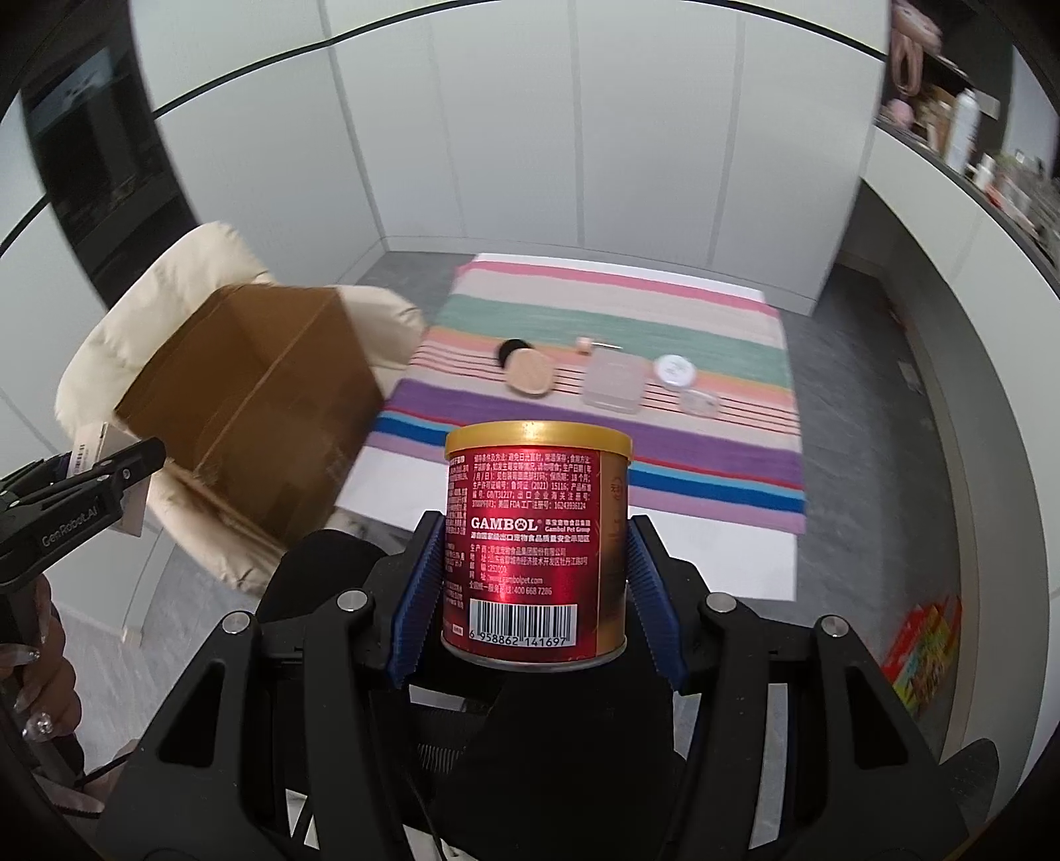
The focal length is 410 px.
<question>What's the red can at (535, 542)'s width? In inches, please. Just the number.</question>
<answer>1.9</answer>
